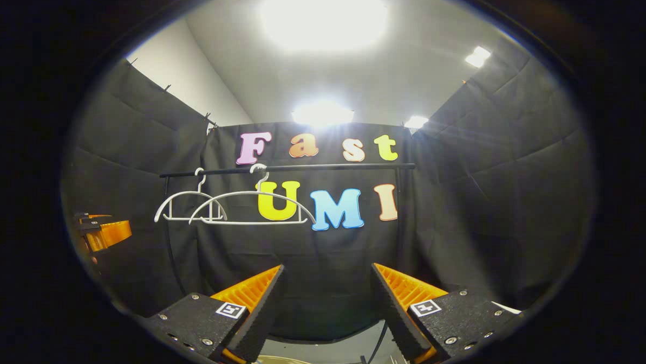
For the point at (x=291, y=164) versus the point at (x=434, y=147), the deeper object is the point at (x=291, y=164).
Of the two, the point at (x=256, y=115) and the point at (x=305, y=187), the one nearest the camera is the point at (x=305, y=187).
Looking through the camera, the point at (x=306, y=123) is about 1.43 m away.
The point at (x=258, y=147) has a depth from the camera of 1.29 m.
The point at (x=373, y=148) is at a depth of 1.37 m.
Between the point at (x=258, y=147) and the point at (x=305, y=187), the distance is 0.54 m.
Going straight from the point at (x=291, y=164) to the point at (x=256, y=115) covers 2.58 m.
